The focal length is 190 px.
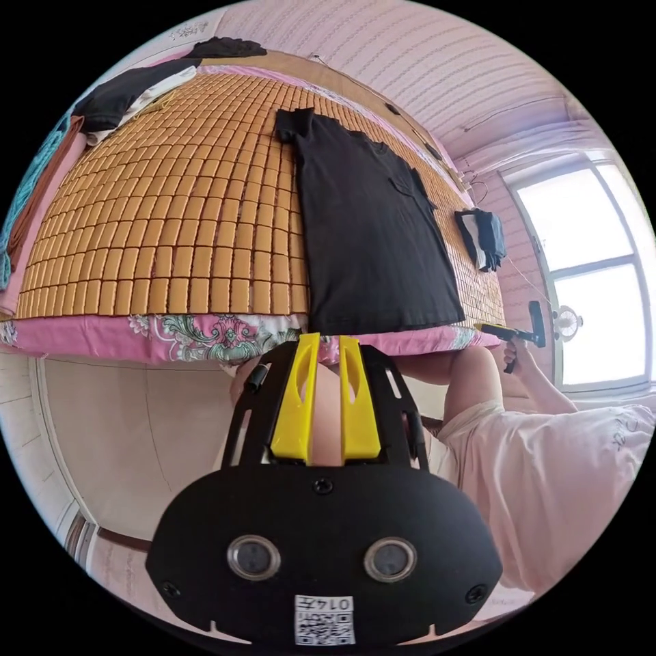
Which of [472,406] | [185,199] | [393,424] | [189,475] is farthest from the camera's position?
[189,475]

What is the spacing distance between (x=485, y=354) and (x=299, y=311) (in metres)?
0.618

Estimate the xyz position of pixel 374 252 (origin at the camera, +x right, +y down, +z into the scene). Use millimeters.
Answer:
(81, -150, 328)

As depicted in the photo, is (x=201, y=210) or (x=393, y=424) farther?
(x=201, y=210)

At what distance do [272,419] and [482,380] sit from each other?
0.611 meters

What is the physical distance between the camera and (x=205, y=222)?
19.0 centimetres

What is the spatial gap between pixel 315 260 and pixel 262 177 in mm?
168

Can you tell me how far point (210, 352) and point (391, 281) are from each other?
320 mm

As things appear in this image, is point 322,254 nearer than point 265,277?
No

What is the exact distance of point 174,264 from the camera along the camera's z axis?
17.1cm

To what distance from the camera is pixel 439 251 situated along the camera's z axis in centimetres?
49.1

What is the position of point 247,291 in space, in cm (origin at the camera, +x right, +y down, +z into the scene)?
(-9.9, -5.2, 21.4)

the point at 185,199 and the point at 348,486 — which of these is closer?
the point at 348,486

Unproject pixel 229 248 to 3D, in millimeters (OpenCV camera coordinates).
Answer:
(-124, -107, 205)

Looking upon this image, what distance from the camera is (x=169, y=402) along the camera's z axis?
0.511 meters

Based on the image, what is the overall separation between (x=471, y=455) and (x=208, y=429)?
78.3cm

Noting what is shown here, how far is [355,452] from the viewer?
0.060 meters

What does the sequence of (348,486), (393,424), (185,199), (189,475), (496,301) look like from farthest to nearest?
(496,301) → (189,475) → (185,199) → (393,424) → (348,486)

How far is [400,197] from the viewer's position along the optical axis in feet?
1.430

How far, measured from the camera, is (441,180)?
0.724 metres

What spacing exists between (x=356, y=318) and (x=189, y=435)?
2.342 feet

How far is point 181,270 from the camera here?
0.175 meters

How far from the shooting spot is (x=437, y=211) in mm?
573
